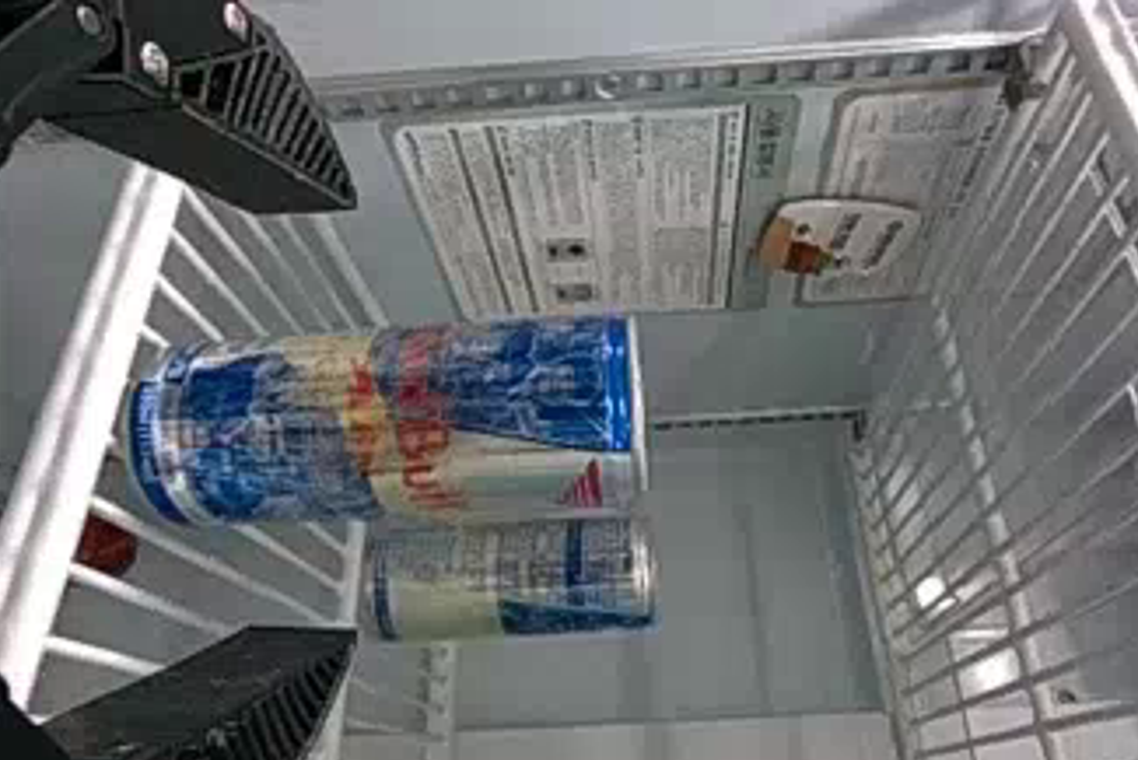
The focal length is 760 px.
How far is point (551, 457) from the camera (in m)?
0.191
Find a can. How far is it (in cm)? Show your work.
Position in the image: (526, 579)
Edge pixels: (367, 587), (654, 573)
Span in the image = √((654 - 367)² + (587 - 573)²) = 287 px
True span ≈ 12.6 cm
Depth = focal length · true span / span in the image = 760 · 12.6 / 287 = 33.4 cm
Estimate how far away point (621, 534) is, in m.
0.339
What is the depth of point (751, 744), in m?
0.447
